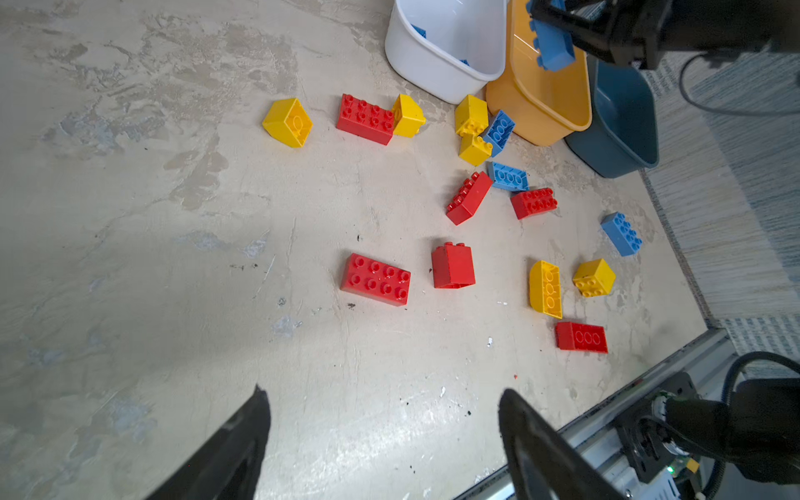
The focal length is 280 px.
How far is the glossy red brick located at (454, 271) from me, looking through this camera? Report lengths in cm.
Approx. 29.0 centimeters.
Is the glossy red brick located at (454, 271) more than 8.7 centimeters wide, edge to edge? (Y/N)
N.
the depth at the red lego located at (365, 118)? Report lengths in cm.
Approx. 31.1 centimeters.
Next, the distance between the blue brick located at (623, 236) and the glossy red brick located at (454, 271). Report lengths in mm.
Approx. 363 millimeters.
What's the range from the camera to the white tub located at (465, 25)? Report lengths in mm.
Approx. 473 millimeters.
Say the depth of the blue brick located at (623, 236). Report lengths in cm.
Approx. 45.8 centimeters.
